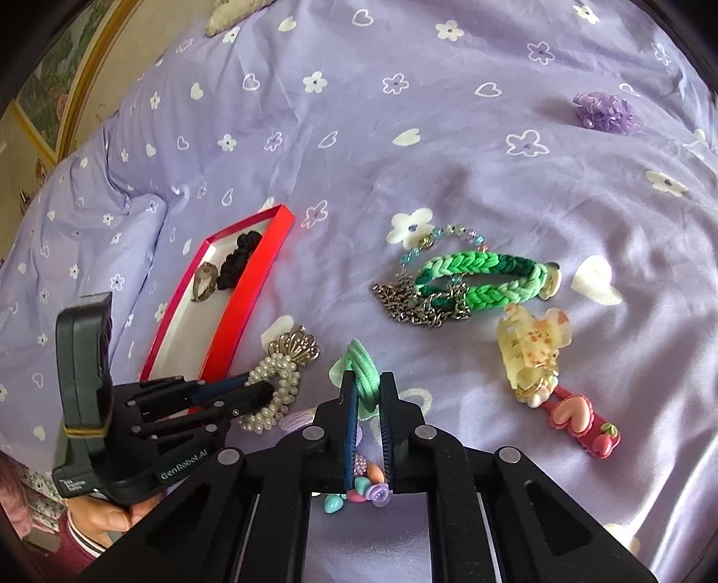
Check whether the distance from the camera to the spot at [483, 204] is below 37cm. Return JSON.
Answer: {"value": true}
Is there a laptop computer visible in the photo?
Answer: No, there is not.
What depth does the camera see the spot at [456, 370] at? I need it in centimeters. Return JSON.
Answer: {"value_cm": 14.0}
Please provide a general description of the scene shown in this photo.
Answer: Two black grippers are positioned above a purple fabric surface patterned with flowers and hearts, on which various hair accessories and pieces of jewelry are scattered. The central gripper is at a light green looped item, while the gripper on the left is at a band of pearl-like beads. A shallow box with red sides lies nearby and holds a few small items.
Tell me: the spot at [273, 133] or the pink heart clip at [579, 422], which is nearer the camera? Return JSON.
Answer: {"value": "pink heart clip at [579, 422]"}
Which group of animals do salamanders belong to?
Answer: Amphibians.
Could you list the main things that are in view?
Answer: In view are two black grippers, a red-sided box, a black hair tie, a beaded pearl-like band, green braided bands, a metal chain, a yellowish claw clip, a heart-decorated clip, a purple scrunchie and patterned fabric.
